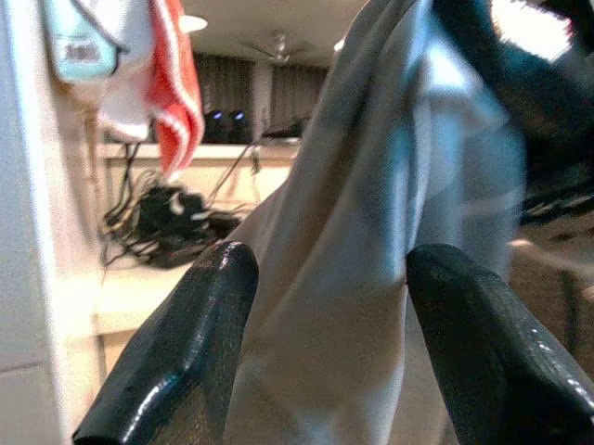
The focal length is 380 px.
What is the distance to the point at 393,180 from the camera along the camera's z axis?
0.293 feet

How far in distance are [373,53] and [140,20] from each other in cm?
32.0

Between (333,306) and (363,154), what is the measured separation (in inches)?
1.56

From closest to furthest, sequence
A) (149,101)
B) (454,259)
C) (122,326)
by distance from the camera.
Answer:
(454,259)
(149,101)
(122,326)

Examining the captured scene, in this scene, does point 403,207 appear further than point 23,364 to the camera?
No

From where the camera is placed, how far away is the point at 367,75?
0.094 meters

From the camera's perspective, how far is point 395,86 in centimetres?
8.9

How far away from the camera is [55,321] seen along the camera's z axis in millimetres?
287

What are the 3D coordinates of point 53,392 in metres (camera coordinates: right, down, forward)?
(-0.193, 0.133, 0.295)

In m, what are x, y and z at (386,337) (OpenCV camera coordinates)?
(0.023, 0.030, 0.099)

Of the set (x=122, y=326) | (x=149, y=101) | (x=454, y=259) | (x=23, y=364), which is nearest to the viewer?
(x=454, y=259)

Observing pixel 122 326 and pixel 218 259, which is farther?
pixel 122 326

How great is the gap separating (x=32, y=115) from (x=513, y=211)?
0.299 m

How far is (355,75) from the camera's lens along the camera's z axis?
9.5 cm

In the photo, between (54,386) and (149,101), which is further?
(149,101)

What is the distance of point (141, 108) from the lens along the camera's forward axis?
377mm

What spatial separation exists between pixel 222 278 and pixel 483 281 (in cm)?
5.2

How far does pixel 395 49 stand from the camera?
9.0 cm

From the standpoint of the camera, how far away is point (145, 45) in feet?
1.118

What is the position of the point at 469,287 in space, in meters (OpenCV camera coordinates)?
(0.033, 0.013, 0.073)

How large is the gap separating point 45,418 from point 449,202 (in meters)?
0.349

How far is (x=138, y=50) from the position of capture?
1.111ft
